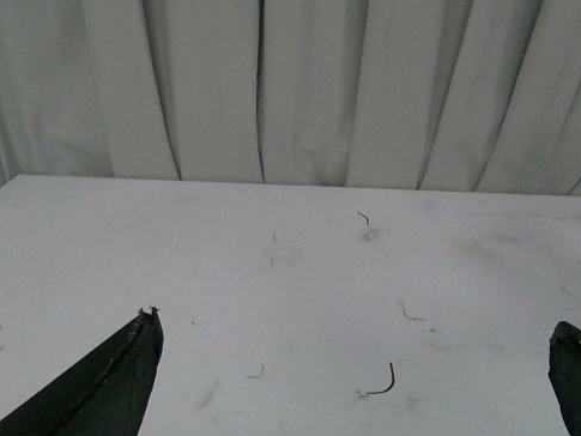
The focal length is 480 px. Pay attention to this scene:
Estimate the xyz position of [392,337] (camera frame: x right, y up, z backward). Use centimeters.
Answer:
(9.7, -11.3, -45.0)

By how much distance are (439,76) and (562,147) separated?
0.209 metres

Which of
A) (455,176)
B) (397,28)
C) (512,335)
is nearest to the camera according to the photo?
(512,335)

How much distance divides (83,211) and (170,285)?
0.684 feet

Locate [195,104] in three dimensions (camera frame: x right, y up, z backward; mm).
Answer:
(-123, 148, -627)

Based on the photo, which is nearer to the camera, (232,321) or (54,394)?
(54,394)

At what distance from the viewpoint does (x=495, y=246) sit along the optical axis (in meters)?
0.585

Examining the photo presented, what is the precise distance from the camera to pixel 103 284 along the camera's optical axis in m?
0.512

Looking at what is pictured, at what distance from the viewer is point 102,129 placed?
26.50 inches

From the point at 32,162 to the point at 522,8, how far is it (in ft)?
2.274

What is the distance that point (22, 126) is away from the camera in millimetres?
670

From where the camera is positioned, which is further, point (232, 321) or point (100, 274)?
point (100, 274)

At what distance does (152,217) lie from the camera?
0.627 m

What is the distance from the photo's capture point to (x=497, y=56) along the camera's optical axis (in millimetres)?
576

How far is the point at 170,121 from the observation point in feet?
2.155

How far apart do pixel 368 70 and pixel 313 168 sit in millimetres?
166

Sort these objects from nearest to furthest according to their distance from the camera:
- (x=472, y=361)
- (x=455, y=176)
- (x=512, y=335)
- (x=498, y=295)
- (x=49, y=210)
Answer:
(x=472, y=361), (x=512, y=335), (x=498, y=295), (x=49, y=210), (x=455, y=176)

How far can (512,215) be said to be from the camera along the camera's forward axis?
65.0cm

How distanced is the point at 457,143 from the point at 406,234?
155 mm

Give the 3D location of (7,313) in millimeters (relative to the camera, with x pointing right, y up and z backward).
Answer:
(-276, -93, -472)

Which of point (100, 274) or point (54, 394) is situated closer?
point (54, 394)

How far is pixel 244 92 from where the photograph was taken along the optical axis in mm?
613

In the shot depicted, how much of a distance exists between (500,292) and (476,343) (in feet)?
0.295
